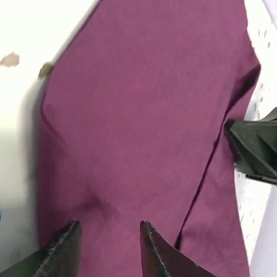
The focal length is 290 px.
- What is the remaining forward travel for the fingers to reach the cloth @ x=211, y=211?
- 9.9 centimeters along the approach axis.
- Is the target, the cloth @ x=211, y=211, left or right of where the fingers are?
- Right, as far as I can tell.
